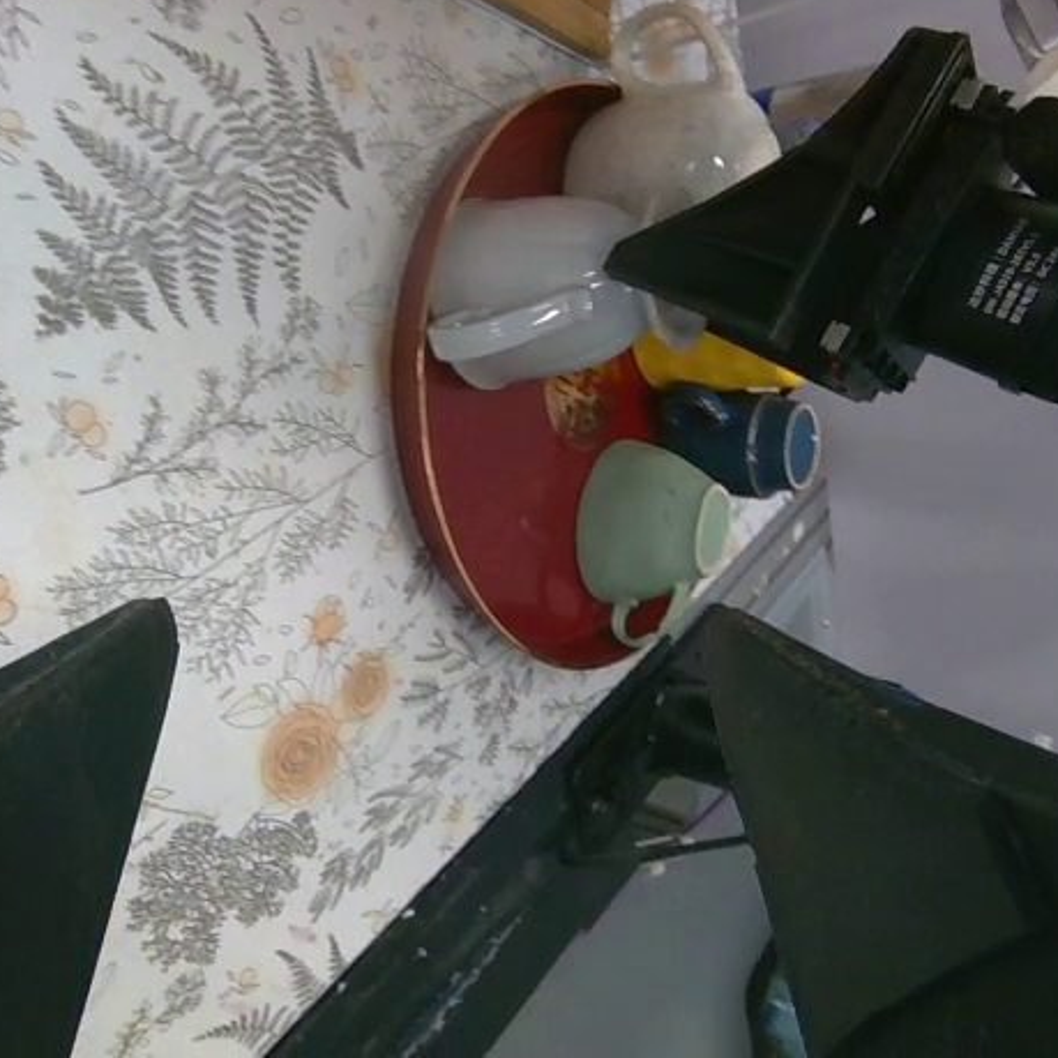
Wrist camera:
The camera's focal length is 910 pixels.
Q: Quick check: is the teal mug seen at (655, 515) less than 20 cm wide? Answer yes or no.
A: yes
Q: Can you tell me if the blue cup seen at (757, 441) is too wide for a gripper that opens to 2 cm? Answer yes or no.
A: yes
